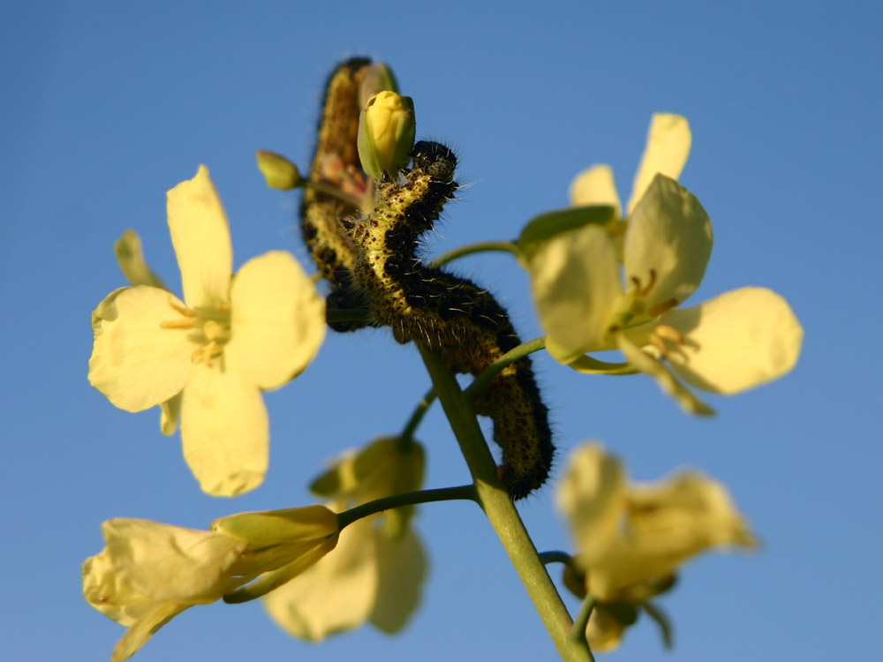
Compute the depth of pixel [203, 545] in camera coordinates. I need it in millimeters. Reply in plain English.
Pixel [203, 545] appears at a camera distance of 103mm.

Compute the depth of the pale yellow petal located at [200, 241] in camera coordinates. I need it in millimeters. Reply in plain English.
The pale yellow petal located at [200, 241] appears at a camera distance of 106mm.

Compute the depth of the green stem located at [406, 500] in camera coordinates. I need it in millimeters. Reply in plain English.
The green stem located at [406, 500] appears at a camera distance of 109mm.

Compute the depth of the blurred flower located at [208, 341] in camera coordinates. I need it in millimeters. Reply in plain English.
The blurred flower located at [208, 341] appears at a camera distance of 108mm.

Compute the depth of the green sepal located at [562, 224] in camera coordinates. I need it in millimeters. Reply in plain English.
The green sepal located at [562, 224] appears at a camera distance of 103mm.

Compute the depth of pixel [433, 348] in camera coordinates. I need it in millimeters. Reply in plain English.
Pixel [433, 348] appears at a camera distance of 117mm.

